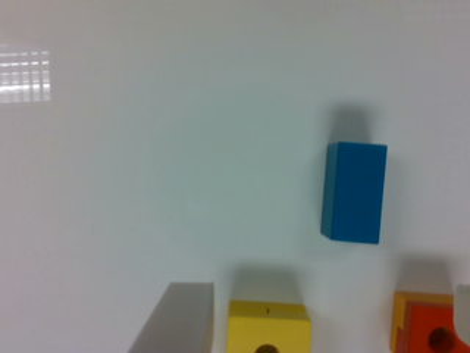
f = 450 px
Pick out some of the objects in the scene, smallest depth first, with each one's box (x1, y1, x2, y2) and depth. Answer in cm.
- yellow block with hole: [226, 300, 311, 353], 27.3 cm
- blue rectangular block: [322, 141, 388, 244], 27.3 cm
- orange block with hole: [391, 291, 470, 353], 27.5 cm

